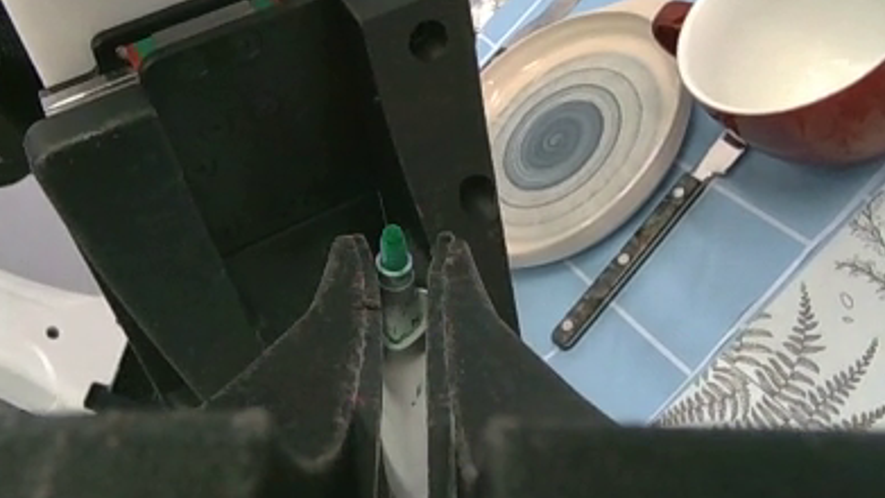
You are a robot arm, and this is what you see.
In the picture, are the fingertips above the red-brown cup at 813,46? no
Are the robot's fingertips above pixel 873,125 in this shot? no
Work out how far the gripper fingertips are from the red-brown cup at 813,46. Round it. roughly 36 centimeters
